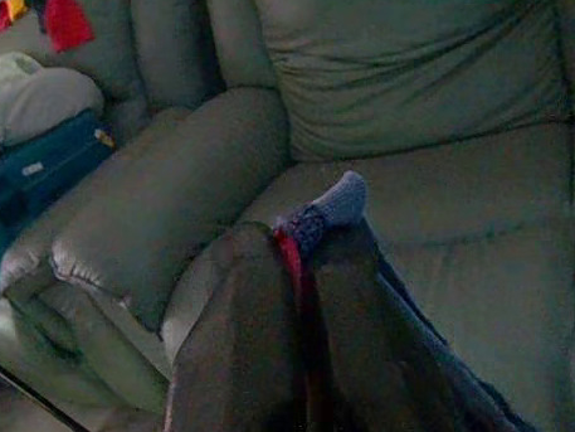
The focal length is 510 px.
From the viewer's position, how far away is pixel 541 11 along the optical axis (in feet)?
2.57

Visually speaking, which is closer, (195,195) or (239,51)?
(195,195)

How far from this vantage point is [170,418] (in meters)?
0.06

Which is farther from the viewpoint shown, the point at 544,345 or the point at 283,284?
the point at 544,345

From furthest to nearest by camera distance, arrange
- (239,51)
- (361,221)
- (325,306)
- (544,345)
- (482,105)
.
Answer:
(239,51), (482,105), (544,345), (361,221), (325,306)

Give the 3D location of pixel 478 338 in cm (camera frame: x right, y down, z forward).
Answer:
(18.6, 11.9, 50.3)

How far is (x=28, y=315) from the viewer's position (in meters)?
0.92

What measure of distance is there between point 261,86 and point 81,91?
0.43 meters

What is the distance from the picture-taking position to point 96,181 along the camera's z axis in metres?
0.90

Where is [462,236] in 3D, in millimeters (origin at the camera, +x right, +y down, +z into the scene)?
(207, 24, 614)

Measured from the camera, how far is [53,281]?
849mm

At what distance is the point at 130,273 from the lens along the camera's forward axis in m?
0.74

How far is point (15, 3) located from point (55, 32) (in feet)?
0.69

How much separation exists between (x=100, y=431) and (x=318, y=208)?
1.17m

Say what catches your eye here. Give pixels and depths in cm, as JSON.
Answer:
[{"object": "blue box", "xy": [13, 171], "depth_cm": 95.5}]

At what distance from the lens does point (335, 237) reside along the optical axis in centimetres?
9.2

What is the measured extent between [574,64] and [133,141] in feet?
2.60

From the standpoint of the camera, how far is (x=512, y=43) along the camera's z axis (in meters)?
0.78
